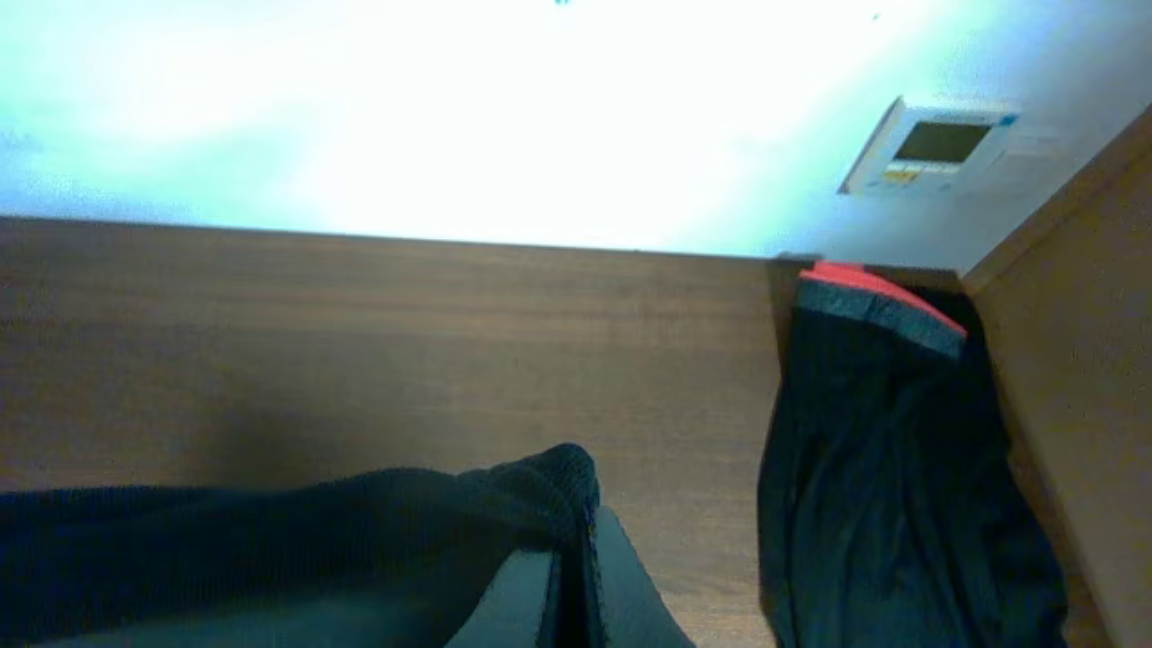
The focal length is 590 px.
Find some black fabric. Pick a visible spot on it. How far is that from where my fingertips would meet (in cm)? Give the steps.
Where the fingertips would meet: pixel (569, 536), depth ≈ 9.5 cm
Black fabric: pixel (909, 564), depth ≈ 55.8 cm
Ahead = object depth - fingertip depth = 55.8 - 9.5 = 46.3 cm
Right of the fingertips ≈ 32.7 cm
Down from the fingertips ≈ 19.9 cm
Total distance = √(ahead² + right² + down²) = √(46.3² + 32.7² + 19.9²) = 60.1 cm
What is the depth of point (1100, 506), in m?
0.597
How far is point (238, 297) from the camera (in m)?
0.708
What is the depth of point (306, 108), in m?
0.601
